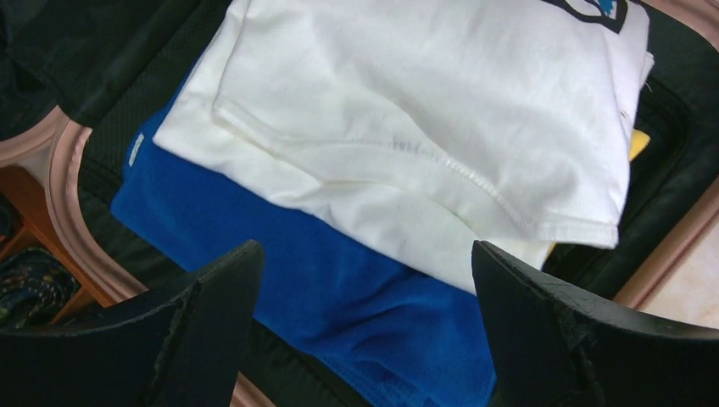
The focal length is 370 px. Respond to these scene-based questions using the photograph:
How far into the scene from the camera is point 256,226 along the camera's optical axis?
25.8 cm

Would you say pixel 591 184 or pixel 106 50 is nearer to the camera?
pixel 591 184

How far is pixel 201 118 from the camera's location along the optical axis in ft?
0.797

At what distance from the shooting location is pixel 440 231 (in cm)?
23.6

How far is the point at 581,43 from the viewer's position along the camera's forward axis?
0.220 m

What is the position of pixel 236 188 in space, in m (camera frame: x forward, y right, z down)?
(0.258, -0.091, -0.010)

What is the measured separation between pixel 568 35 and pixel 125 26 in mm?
319

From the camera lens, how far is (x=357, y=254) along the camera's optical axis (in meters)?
0.255

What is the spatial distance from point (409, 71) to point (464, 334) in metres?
0.174

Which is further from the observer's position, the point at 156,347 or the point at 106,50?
the point at 106,50

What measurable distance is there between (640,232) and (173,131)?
0.323m

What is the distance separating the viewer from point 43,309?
0.324 metres

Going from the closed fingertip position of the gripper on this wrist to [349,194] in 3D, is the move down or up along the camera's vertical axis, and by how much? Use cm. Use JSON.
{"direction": "up", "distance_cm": 2.5}

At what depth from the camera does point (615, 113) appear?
0.714ft

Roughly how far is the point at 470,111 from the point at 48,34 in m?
0.336

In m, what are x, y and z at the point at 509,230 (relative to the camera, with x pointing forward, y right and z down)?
(0.228, 0.090, 0.017)

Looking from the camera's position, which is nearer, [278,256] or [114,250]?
[278,256]

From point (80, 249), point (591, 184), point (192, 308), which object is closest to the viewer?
point (192, 308)

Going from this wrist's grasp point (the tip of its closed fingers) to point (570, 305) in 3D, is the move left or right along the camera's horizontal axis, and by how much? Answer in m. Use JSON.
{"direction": "right", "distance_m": 0.046}

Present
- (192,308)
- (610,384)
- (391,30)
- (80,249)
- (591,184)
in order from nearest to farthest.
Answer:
(610,384)
(192,308)
(591,184)
(391,30)
(80,249)

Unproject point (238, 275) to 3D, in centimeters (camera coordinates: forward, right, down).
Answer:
(12.2, -4.2, 2.4)

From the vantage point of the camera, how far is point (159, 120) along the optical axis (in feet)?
0.840

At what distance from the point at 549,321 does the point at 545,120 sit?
169 mm

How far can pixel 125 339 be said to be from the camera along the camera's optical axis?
66 millimetres

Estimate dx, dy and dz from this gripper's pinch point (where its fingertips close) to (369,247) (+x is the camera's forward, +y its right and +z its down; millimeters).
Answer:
(105, 2, 11)

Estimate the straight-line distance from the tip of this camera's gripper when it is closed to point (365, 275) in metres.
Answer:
0.106

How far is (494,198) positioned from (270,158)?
6.01 inches
